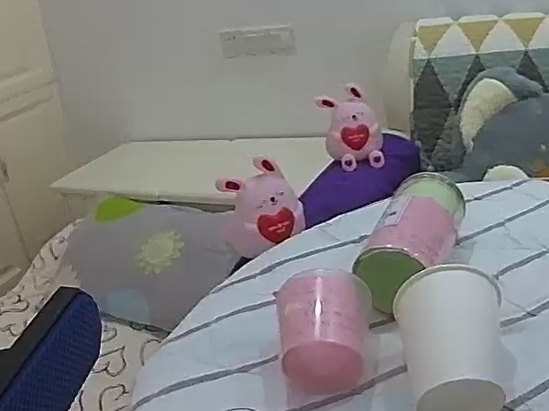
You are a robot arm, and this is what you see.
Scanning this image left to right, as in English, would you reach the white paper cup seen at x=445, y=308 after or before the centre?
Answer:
after
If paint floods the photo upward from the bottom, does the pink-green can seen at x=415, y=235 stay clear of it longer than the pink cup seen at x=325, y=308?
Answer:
yes
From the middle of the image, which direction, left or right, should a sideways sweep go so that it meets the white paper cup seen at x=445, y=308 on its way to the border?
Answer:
right
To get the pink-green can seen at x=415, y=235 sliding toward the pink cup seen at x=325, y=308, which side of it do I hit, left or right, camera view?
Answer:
right
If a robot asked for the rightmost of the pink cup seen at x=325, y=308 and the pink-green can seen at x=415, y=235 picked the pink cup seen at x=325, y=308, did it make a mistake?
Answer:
yes
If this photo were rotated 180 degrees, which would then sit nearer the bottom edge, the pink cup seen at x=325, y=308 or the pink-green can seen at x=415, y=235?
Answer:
the pink-green can
